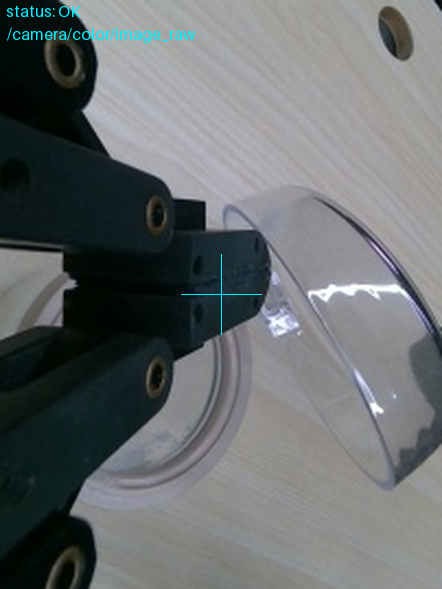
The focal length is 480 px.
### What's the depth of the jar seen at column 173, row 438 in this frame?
0.168 meters.

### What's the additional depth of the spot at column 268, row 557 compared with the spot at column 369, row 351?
0.176 meters.

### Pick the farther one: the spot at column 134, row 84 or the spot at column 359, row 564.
The spot at column 359, row 564.

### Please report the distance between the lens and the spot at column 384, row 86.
0.378 meters.

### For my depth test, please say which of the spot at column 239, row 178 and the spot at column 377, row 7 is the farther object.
The spot at column 377, row 7.

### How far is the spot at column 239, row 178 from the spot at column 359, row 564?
0.270 meters.

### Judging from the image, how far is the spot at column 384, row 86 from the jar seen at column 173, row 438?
0.342 meters.

